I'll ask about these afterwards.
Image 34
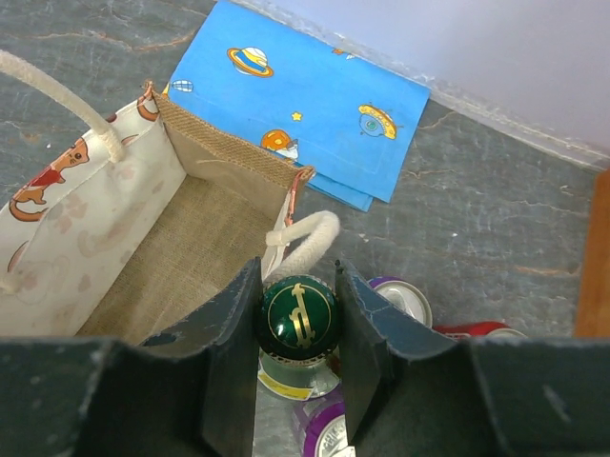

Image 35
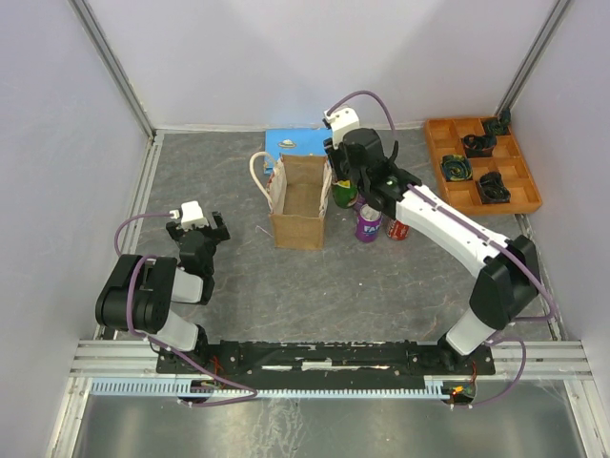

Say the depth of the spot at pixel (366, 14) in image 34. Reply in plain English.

I'd estimate 0.417 m.

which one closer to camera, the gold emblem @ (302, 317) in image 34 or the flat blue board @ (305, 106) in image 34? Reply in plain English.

It looks like the gold emblem is nearer.

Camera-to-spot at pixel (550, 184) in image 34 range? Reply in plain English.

0.461 m or so.

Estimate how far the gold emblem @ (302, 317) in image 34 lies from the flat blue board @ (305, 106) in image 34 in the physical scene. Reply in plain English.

Best guess: 0.383 m.

